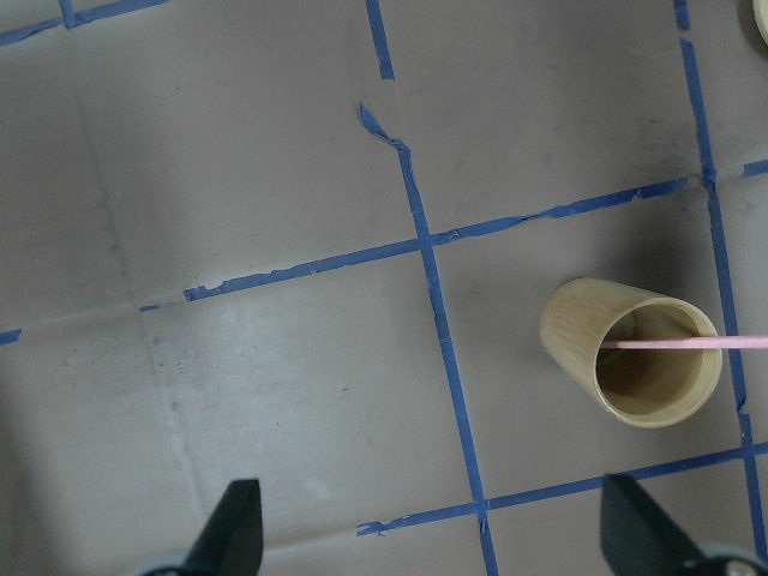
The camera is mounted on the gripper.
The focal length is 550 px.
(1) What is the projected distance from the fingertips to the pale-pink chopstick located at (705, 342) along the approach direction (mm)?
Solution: Around 181 millimeters
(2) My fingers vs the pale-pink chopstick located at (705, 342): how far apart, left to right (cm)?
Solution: 18.3 centimeters right
